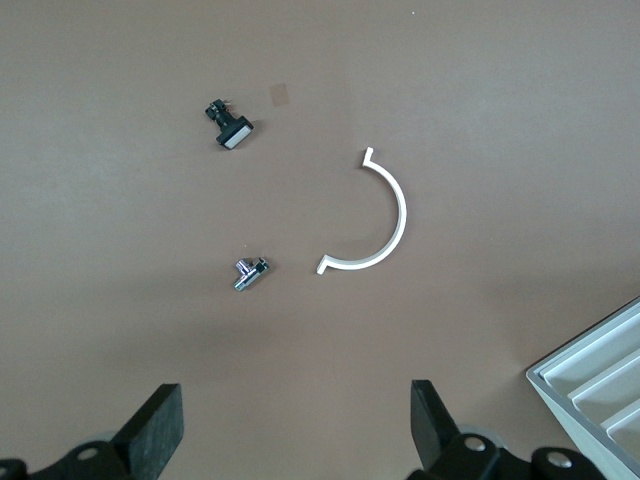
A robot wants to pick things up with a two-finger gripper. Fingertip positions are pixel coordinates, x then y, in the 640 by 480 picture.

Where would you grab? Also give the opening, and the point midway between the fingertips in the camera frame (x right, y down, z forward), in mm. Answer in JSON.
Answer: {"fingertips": [[235, 255], [260, 283]], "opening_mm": 56, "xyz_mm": [-113, 38, 584]}

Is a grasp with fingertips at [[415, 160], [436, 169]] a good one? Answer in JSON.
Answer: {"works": false, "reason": "misses"}

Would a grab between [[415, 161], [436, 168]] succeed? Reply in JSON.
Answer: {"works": false, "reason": "misses"}

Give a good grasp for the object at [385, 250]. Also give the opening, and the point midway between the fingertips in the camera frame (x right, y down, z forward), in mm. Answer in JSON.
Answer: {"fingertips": [[386, 229], [406, 237]], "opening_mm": 32, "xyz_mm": [108, -16, 572]}

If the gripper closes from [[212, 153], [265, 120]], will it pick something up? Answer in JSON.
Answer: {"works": true}

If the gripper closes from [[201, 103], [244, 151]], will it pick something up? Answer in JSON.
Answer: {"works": true}

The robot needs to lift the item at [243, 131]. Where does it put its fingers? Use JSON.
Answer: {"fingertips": [[215, 145], [251, 113]]}

